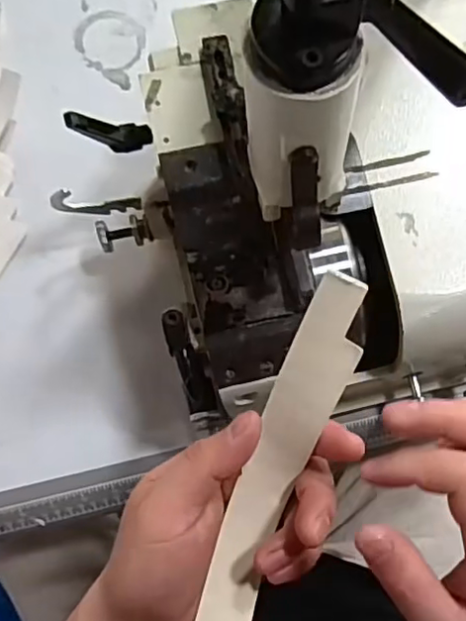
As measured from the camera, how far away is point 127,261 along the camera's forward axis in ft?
1.731

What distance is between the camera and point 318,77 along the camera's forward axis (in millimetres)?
239

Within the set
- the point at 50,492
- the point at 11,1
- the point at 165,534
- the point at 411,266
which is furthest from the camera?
the point at 11,1

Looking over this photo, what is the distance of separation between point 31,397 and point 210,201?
23.4 cm

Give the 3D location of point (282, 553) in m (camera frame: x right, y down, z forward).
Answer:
(0.024, 0.119, 0.273)

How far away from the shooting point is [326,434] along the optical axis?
0.876 ft

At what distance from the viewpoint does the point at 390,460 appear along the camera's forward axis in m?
0.247

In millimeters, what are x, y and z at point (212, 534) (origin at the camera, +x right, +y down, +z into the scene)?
(-10, 114, 290)

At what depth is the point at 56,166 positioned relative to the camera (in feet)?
1.856

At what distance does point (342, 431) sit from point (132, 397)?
289mm

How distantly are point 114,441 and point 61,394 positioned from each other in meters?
0.057

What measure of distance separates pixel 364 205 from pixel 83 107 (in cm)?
30.2

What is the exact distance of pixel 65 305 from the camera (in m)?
0.546

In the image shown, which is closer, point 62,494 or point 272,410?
point 272,410

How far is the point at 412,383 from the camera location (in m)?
0.455

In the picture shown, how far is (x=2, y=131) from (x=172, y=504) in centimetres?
41.5

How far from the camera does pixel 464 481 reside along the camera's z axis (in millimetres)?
227

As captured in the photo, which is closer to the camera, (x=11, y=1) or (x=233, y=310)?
(x=233, y=310)

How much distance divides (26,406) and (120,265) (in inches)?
5.45

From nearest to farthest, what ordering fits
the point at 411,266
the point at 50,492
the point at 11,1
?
the point at 411,266 → the point at 50,492 → the point at 11,1

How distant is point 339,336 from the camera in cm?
24.9

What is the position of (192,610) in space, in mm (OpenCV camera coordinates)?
(-21, 158, 295)

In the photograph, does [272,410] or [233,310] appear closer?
[272,410]
